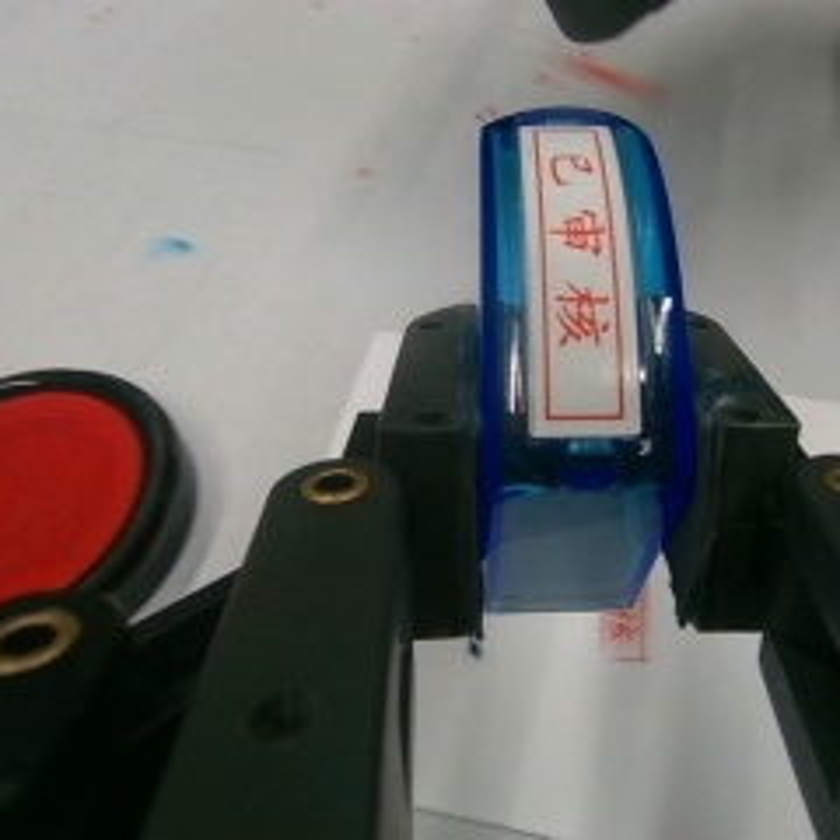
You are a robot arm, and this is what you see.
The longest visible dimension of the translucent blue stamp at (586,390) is 2.7 inches.
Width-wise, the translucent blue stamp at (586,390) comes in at 1.0 inches.
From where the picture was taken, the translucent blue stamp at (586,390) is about 3.5 inches away.
